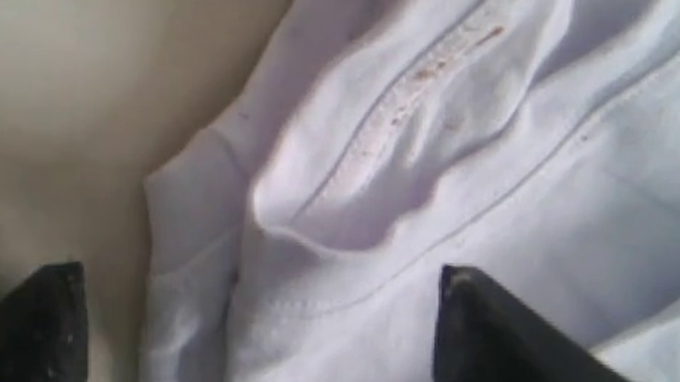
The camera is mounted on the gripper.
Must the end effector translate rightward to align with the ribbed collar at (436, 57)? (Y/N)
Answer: Y
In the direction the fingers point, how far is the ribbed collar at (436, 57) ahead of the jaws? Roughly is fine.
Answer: About 3 centimetres along the axis.
